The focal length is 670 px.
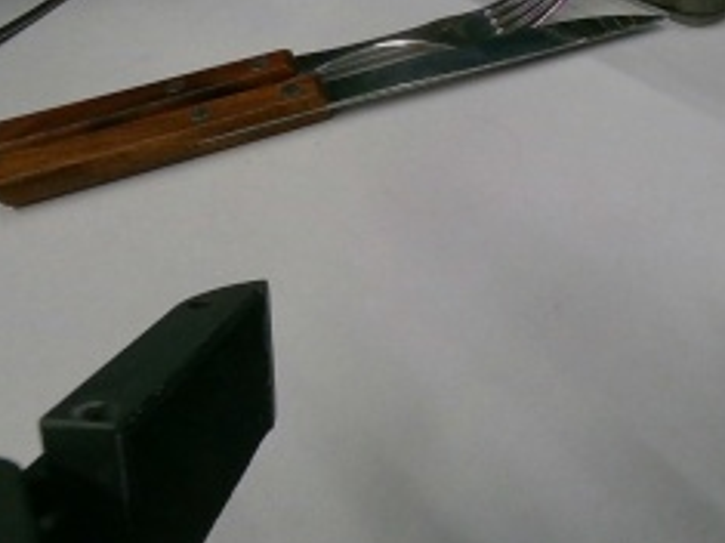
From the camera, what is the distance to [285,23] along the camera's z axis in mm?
249

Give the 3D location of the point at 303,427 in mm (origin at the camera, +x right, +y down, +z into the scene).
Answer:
(-11, 32, 140)

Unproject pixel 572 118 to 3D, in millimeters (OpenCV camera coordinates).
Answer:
(59, -43, 181)

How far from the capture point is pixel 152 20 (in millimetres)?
272

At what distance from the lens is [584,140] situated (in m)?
0.174

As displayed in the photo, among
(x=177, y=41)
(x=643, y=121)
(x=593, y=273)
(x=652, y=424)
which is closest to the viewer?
(x=652, y=424)

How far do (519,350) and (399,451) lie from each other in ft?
0.106

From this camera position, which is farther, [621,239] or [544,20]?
[544,20]

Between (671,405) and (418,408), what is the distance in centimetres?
5.0

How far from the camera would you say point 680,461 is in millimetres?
115

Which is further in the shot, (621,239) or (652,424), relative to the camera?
(621,239)

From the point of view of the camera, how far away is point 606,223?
0.506 ft

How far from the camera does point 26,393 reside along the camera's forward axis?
0.540 ft

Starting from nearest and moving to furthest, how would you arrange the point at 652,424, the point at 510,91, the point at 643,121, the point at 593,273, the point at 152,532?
the point at 152,532
the point at 652,424
the point at 593,273
the point at 643,121
the point at 510,91

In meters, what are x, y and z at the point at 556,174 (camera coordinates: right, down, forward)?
(0.051, -0.025, 0.169)

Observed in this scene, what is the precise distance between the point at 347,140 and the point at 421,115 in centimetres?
2.3

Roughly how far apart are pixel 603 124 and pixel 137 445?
151 mm

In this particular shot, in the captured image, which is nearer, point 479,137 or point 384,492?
point 384,492

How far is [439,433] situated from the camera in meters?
0.131

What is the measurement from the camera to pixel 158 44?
10.20 inches

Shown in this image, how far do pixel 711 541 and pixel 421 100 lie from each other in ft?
0.469

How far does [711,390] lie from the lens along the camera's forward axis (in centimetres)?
12.1

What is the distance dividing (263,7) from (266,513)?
19.6cm
